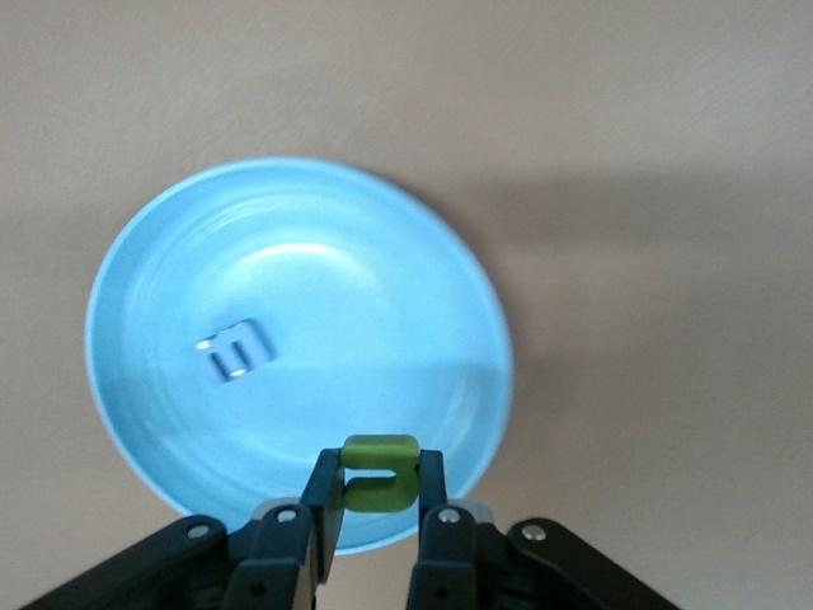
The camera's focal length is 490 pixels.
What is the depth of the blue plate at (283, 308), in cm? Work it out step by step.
Actual size ≈ 19.5 cm
Opposite edges: (87, 367), (500, 307)
Size in pixels = sqrt((500 - 87)^2 + (367 - 307)^2) = 417 px
Distance from the camera = focal length * actual size / size in pixels = 490 * 19.5 / 417 = 22.9 cm
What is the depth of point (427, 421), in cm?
25.3
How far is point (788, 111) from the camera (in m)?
0.209
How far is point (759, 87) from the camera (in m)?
0.207
